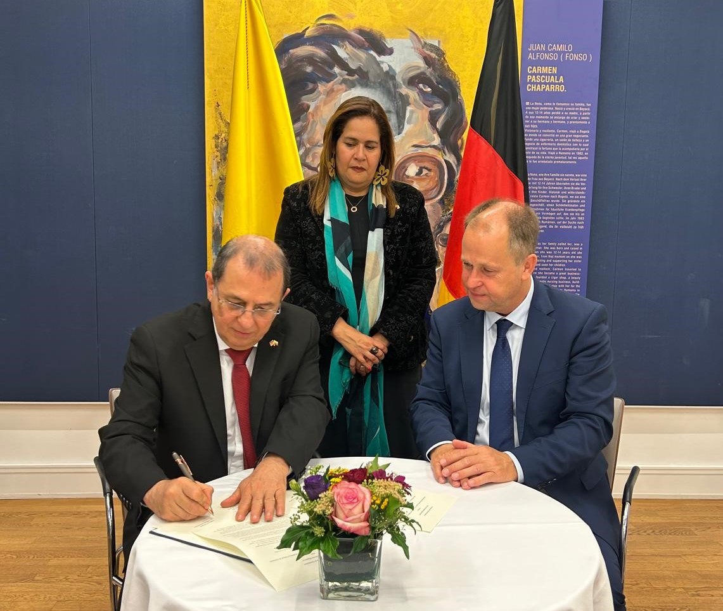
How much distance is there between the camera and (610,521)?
2.30 m

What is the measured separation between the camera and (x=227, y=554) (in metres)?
1.58

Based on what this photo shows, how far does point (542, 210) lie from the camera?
4.20 m

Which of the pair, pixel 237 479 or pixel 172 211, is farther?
pixel 172 211

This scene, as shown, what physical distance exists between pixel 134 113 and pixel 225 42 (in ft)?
2.20

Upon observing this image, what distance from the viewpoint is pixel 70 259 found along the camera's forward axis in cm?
413

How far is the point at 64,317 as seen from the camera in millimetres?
4180

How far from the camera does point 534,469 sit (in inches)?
84.9

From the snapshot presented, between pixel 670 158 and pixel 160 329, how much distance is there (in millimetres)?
3352

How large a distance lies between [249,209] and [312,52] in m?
1.00

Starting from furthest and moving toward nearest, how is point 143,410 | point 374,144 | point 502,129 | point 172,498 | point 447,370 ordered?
point 502,129 > point 374,144 > point 447,370 > point 143,410 > point 172,498

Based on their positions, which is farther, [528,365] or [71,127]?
[71,127]

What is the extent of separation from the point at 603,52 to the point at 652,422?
7.55 feet

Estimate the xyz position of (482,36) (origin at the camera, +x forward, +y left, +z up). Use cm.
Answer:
(402, -69, 154)

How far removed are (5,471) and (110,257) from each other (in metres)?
1.45

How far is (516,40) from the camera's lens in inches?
150

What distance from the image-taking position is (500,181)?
3760 mm

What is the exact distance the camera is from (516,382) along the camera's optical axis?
238 cm

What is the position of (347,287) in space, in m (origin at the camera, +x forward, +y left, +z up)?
(3.01, 0.06, 0.08)

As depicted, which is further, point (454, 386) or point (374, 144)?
point (374, 144)

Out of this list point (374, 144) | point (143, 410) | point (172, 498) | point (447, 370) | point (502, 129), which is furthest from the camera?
point (502, 129)

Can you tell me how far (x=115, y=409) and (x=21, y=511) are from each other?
2423 mm

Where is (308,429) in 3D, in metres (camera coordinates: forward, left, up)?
(2.17, 0.16, -0.38)
